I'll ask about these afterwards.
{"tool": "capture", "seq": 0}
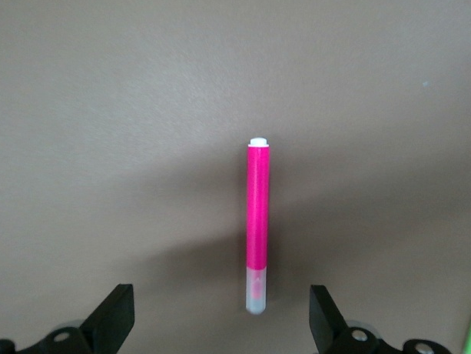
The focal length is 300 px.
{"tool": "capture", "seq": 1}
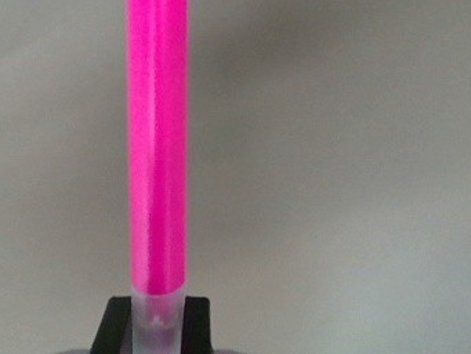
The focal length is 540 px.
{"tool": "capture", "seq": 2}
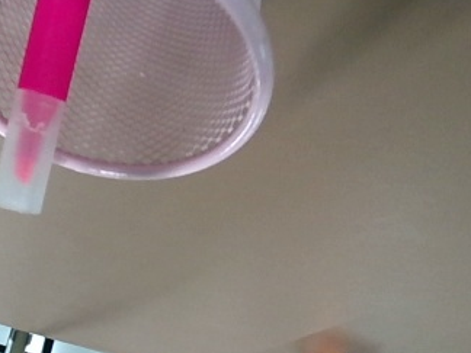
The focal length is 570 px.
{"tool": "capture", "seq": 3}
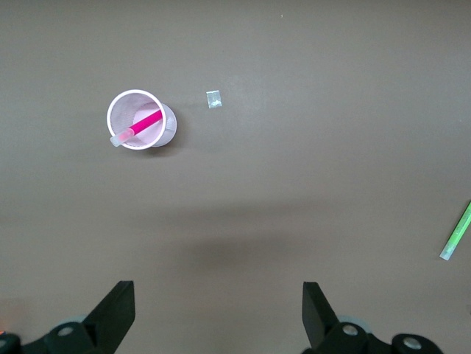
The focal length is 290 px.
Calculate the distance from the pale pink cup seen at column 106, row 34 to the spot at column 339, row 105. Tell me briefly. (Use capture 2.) My estimate is 12.8cm.
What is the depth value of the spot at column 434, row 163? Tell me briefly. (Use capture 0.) It's roughly 22.9cm from the lens.
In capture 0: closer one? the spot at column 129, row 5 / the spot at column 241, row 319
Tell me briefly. I'd say the spot at column 129, row 5.
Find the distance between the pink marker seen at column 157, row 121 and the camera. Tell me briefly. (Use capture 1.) 12.3cm, roughly.
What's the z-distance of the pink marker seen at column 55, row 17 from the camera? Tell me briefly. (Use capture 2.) About 14.3cm from the camera.
